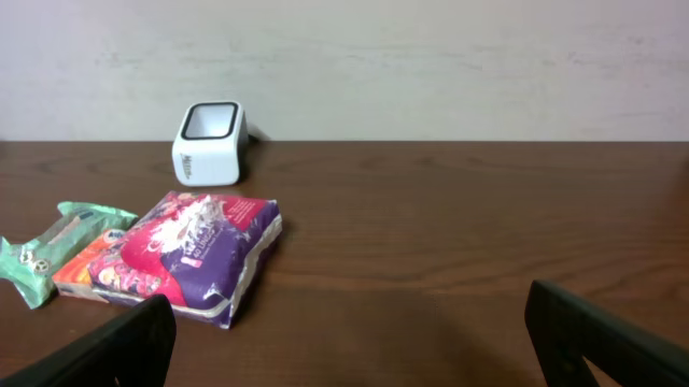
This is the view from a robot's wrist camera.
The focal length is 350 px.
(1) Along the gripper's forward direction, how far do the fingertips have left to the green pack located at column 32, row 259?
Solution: Around 18.4 centimetres.
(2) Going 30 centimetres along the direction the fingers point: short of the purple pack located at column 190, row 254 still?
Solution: No.
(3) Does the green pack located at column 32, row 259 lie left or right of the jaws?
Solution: Left.
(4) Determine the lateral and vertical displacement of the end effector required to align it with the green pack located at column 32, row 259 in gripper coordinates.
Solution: Left by 27.8 centimetres and down by 11.3 centimetres.
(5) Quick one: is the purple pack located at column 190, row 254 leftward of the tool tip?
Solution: Yes.
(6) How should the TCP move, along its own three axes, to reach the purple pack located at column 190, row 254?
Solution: Left by 12.2 centimetres, down by 9.0 centimetres and forward by 16.0 centimetres.
